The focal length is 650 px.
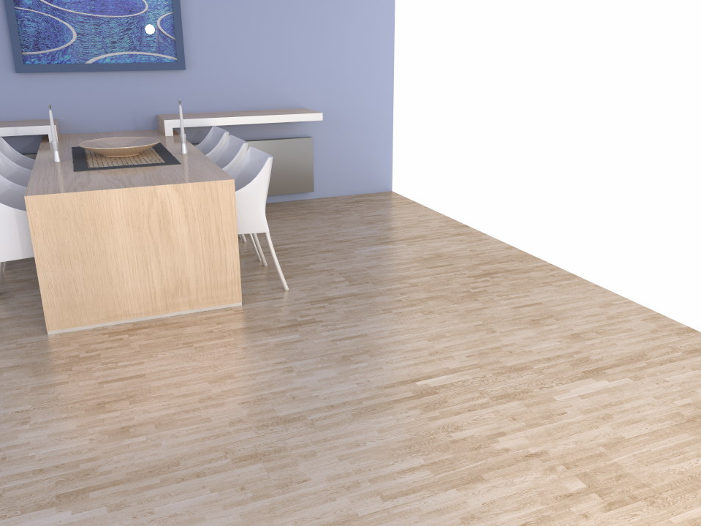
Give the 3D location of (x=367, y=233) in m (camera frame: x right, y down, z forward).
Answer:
(0.13, -0.23, 5.01)

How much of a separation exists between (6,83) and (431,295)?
3632 millimetres

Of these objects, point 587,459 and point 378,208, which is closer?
point 587,459

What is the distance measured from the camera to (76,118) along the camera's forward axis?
5170 millimetres

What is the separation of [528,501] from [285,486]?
79 cm

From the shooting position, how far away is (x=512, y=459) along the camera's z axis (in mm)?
2289

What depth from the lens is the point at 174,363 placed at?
2.99 m

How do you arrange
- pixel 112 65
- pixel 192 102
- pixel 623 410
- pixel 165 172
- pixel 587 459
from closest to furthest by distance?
pixel 587 459 → pixel 623 410 → pixel 165 172 → pixel 112 65 → pixel 192 102

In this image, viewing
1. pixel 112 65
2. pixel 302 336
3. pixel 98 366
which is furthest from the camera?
pixel 112 65

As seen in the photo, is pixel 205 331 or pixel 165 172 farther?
pixel 165 172

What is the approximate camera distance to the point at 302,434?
244 cm

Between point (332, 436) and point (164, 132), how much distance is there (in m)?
3.38

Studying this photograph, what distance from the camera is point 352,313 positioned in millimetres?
3534

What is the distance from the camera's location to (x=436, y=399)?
8.80 feet

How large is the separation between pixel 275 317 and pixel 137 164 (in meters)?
1.26

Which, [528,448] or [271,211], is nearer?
[528,448]

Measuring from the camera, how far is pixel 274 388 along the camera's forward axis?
2776mm

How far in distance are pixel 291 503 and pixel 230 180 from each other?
1853 millimetres

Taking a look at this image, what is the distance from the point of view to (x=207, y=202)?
3401mm

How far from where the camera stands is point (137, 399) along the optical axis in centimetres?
269

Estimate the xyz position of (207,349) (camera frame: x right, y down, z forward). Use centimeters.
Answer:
(-69, 42, 313)

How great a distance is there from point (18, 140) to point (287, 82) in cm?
223

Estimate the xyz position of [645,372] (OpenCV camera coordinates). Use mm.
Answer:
(1315, 486, 2891)
